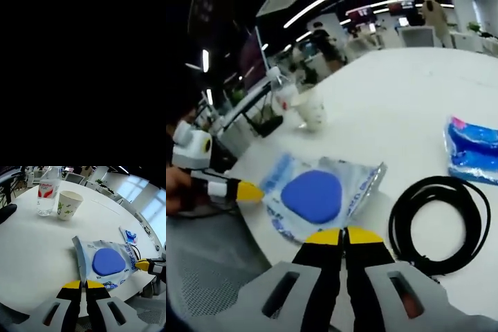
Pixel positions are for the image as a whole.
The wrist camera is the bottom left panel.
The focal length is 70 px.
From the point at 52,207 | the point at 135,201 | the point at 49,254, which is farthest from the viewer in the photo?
the point at 135,201

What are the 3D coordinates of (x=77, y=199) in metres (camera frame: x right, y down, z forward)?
(-0.017, -0.143, 0.174)

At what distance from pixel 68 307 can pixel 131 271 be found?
20.6cm

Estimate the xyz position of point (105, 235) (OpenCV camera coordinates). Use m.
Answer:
(0.083, -0.050, 0.257)

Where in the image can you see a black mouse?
[4,213]

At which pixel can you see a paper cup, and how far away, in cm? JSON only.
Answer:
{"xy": [67, 205], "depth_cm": 15.9}

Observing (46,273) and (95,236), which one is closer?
(46,273)

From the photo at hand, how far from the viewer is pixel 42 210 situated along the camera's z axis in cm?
16.8

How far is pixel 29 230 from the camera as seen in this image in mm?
145

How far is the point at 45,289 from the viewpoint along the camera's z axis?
0.340 feet

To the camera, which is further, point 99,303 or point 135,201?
point 135,201

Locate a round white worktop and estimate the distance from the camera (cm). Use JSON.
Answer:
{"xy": [23, 245], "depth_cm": 12.1}

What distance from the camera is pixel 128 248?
21.0cm

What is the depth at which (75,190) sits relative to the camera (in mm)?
459

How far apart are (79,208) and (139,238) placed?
52.9 centimetres

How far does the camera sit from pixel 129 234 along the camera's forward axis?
12.86 inches

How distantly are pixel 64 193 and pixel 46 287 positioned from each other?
237 millimetres

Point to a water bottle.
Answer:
(47, 190)

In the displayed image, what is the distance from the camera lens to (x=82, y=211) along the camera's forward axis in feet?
0.930

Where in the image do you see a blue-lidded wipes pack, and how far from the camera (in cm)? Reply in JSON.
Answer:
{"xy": [106, 264], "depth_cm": 15.9}

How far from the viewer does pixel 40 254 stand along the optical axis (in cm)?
13.2

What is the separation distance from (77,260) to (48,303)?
0.115m
